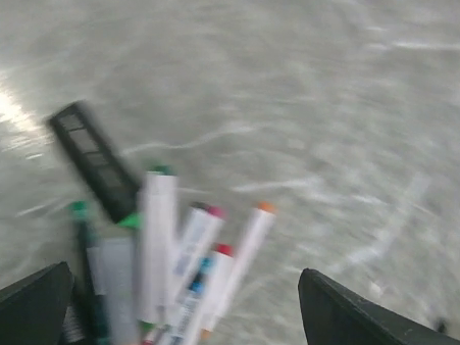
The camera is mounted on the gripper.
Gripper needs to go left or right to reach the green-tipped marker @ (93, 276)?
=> Left.
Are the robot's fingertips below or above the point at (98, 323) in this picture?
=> Above.
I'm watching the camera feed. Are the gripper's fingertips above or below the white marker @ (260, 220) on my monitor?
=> Below.
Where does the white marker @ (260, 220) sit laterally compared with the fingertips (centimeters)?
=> Right: 5.0cm.
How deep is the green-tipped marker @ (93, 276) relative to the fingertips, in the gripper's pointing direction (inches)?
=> 2.0in.
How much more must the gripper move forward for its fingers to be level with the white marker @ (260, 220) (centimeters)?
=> 11.6cm.
